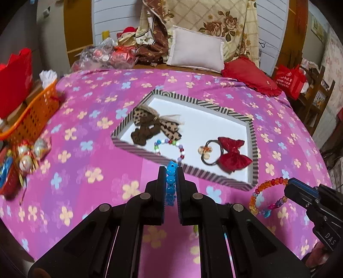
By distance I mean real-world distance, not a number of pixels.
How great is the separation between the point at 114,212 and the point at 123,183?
18.7 centimetres

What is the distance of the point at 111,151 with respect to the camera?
285 mm

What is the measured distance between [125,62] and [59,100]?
0.47 meters

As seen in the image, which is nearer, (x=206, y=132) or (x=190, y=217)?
(x=190, y=217)

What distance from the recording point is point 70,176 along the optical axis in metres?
0.23

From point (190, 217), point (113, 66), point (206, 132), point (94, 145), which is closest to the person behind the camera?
point (190, 217)

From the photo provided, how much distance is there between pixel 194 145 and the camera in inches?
12.26

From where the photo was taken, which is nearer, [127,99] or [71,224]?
[71,224]

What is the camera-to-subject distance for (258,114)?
439mm

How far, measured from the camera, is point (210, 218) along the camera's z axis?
59mm

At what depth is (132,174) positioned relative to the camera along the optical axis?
0.834ft

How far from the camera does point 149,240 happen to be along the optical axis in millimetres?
174

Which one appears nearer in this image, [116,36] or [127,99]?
[127,99]

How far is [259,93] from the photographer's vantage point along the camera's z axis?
58.2cm

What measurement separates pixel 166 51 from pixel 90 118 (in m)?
0.71

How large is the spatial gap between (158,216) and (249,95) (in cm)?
68.5

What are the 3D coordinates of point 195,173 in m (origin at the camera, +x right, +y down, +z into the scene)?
(0.050, 0.065, 0.248)

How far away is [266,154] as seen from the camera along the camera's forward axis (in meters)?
0.31

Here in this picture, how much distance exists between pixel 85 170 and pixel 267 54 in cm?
157.4

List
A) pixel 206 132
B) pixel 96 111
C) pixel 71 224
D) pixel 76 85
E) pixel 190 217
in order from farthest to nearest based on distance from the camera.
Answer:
pixel 76 85
pixel 96 111
pixel 206 132
pixel 71 224
pixel 190 217

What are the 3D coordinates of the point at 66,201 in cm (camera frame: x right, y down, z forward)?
(-21.5, 12.9, 19.1)

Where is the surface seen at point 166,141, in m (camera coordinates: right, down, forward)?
(-0.008, 0.004, 0.307)

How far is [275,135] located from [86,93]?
74.2 centimetres
